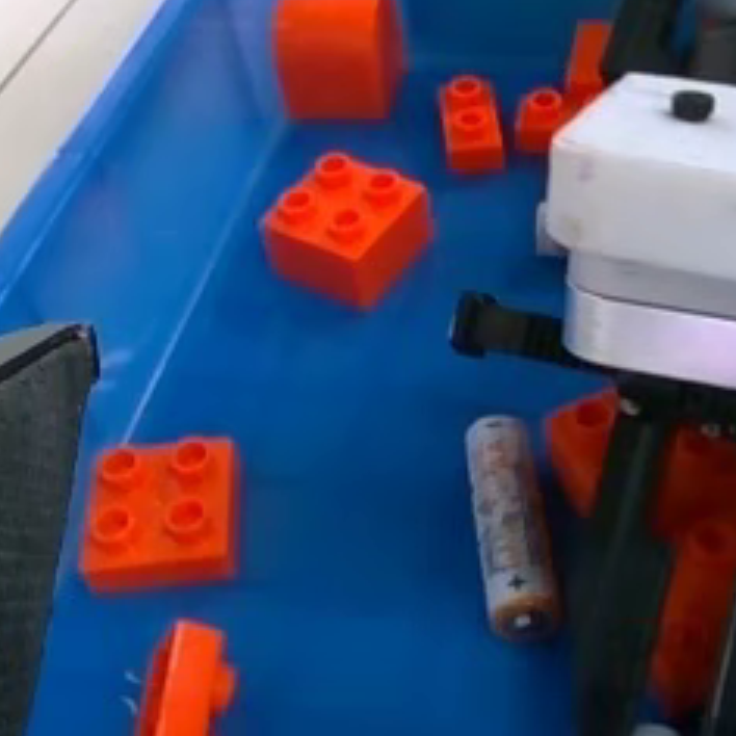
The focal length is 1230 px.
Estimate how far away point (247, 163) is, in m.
0.34
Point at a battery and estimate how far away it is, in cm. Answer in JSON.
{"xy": [522, 597], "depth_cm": 22.2}
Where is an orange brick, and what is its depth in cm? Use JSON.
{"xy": [350, 229], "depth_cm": 28.8}
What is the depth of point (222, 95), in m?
0.32
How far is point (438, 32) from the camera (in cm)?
36.6
